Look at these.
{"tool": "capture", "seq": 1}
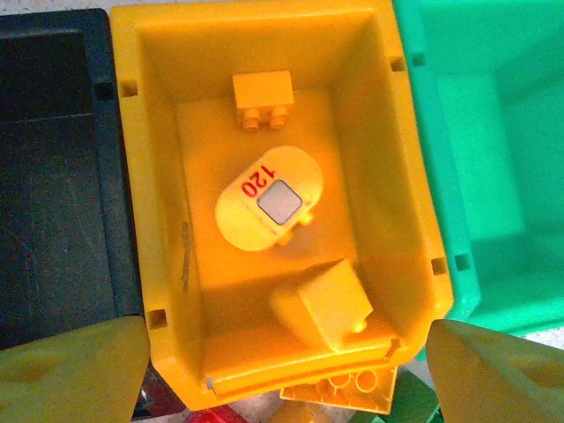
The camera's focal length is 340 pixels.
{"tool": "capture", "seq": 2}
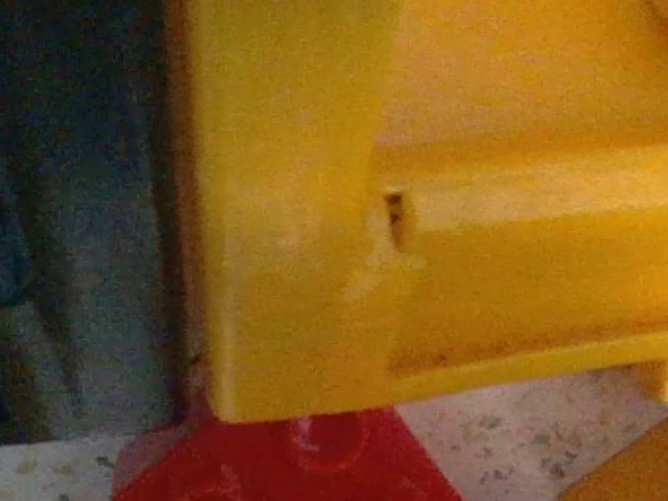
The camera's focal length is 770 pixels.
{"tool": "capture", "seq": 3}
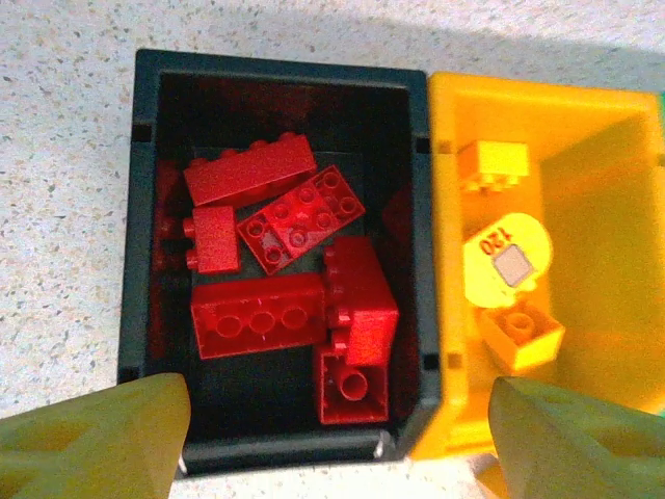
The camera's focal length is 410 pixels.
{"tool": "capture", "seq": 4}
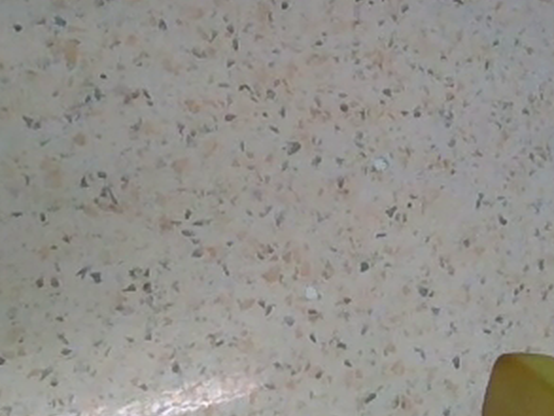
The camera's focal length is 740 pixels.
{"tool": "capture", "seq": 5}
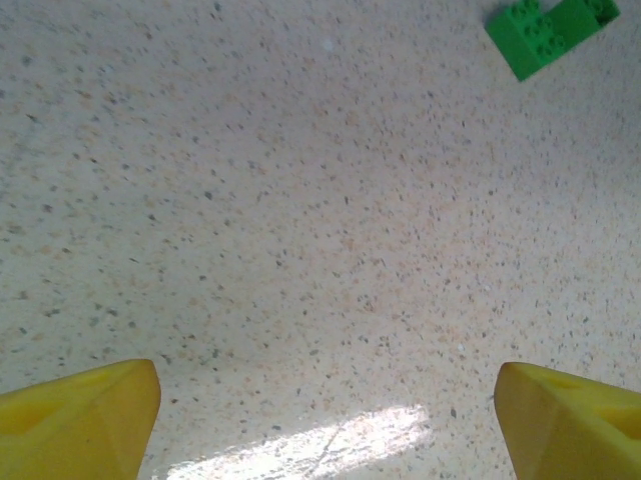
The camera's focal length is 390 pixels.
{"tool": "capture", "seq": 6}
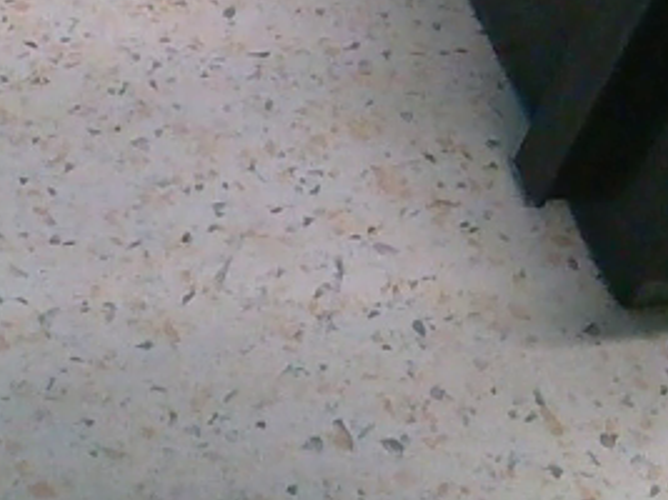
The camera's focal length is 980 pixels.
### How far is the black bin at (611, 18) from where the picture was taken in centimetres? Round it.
18 centimetres

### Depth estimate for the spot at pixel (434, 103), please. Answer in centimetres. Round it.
24 centimetres

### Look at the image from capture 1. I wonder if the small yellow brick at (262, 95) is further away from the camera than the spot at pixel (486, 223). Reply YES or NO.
NO

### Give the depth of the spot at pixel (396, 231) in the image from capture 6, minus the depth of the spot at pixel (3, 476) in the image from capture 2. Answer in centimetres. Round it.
12 centimetres

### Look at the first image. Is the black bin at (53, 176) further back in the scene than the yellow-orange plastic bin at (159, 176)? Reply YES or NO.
YES

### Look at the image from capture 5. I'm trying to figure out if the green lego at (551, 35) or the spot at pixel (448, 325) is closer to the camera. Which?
The spot at pixel (448, 325)

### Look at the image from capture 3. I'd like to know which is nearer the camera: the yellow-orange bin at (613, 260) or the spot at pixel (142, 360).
The spot at pixel (142, 360)

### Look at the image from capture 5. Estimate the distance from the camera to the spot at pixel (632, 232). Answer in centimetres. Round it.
30 centimetres

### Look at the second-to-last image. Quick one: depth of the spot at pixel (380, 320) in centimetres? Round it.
21 centimetres

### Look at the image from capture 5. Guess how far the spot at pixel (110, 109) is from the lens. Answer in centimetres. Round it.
18 centimetres

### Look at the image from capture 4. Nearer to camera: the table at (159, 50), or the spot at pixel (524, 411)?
The spot at pixel (524, 411)

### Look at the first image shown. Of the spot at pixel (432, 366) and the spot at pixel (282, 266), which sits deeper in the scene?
The spot at pixel (282, 266)

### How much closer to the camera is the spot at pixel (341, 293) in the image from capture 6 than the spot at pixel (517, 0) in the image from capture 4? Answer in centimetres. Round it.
4 centimetres

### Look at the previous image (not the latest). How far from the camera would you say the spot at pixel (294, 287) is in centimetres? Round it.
20 centimetres

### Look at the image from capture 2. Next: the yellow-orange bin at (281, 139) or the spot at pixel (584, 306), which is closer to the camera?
The yellow-orange bin at (281, 139)

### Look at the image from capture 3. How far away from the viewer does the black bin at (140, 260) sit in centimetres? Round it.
15 centimetres

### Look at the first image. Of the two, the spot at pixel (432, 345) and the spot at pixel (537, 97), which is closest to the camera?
The spot at pixel (432, 345)

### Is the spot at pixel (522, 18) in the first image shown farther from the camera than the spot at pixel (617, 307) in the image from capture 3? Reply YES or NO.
NO

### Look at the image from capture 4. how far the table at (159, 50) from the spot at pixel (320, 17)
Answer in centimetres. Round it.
5 centimetres

